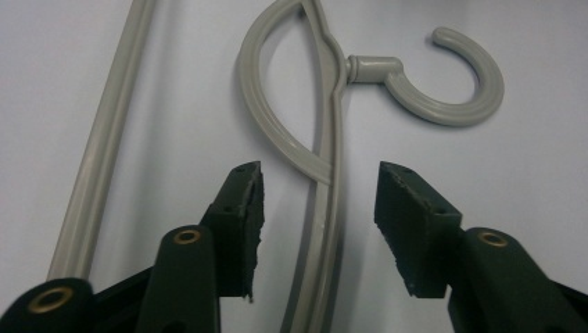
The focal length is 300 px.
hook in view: yes
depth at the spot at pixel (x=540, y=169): 0.138 metres
